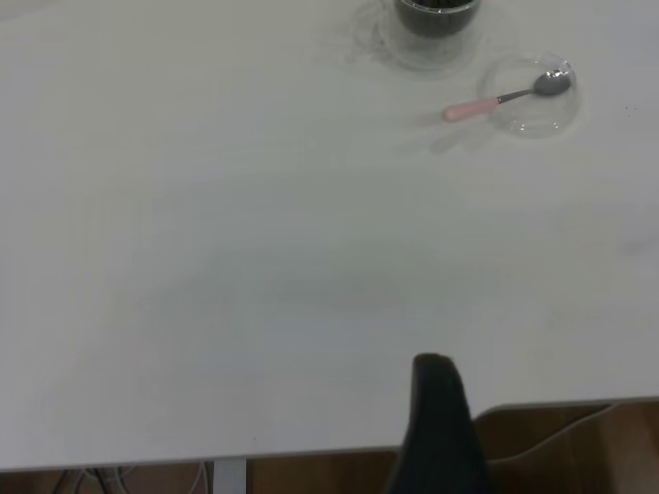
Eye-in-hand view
Between the surface at column 283, row 302 and the surface at column 367, row 43, which is further from where the shot was taken? Reply in plain English.
=> It's the surface at column 367, row 43.
Could you work out the distance between the surface at column 530, row 231 and the surface at column 382, row 353? Use m. Reply in plain English.
=> The distance is about 0.161 metres.
What's the z-distance of the surface at column 530, row 231 from the camera? Use m. Reply in plain English.
=> Approximately 0.520 metres.
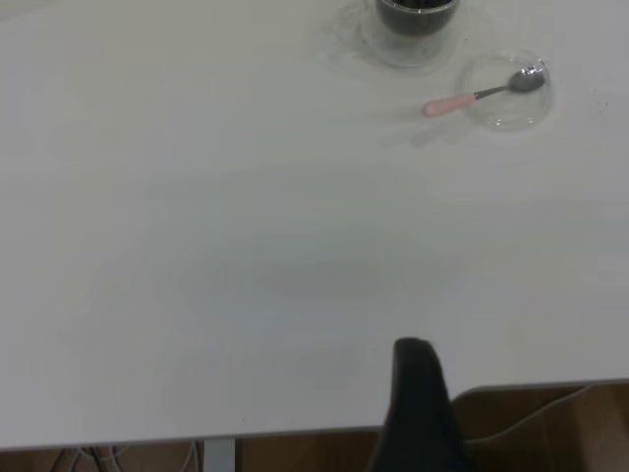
Between the surface at column 83, row 67 and the surface at column 169, row 234, which is further from where the shot was taken? Reply in plain English.
=> It's the surface at column 83, row 67.
Could you work out the distance between the surface at column 146, row 250 and the surface at column 83, row 67? Use m. Reply in plain English.
=> The distance is about 0.217 metres.
What's the z-distance of the surface at column 146, row 250 from the camera? Use m. Reply in plain English.
=> Approximately 0.515 metres.
